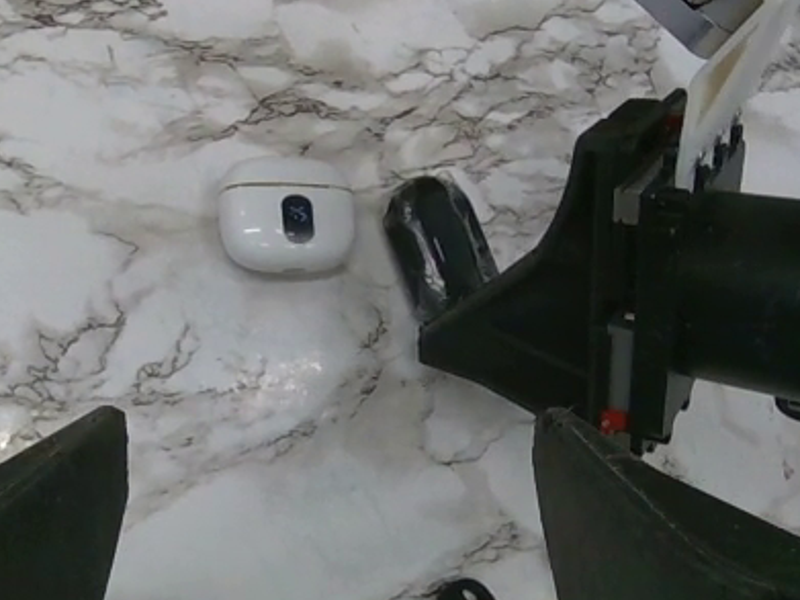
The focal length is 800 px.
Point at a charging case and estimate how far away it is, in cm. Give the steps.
Pixel: (285, 207)
Opposite edges: (219, 216), (352, 216)
Span in pixels = 352 - 219 = 133 px
True span ~ 5.2 cm
Depth = focal length * true span / span in pixels = 800 * 5.2 / 133 = 31.3 cm
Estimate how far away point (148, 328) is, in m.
0.297
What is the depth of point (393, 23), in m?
0.368
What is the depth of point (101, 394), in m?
0.286
